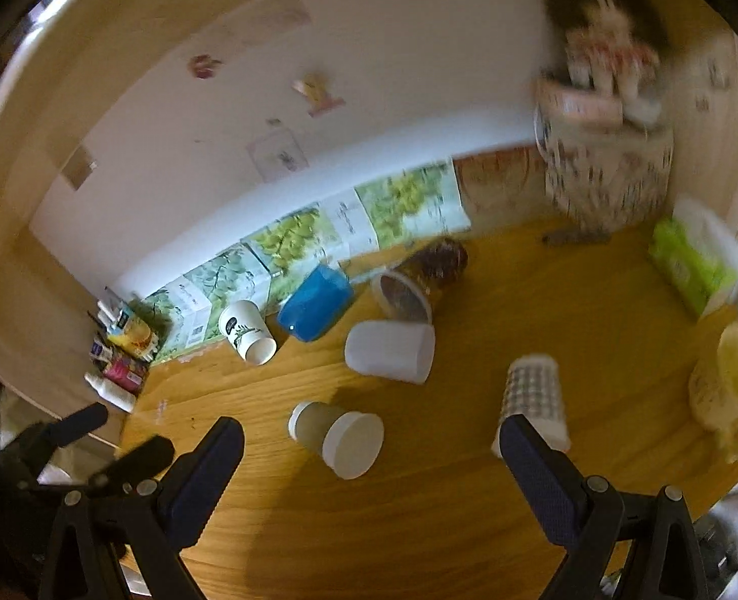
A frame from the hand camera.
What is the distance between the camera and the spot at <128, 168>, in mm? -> I'd say 350 millimeters.
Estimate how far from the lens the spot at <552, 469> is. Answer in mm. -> The depth is 68 millimeters.
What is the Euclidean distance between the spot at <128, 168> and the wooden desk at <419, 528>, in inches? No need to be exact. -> Roughly 24 inches.
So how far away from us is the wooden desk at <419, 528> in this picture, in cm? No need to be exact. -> Looks like 24 centimeters.
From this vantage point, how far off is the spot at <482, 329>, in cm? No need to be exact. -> Roughly 35 centimeters.
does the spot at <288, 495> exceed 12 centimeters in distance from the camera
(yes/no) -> yes
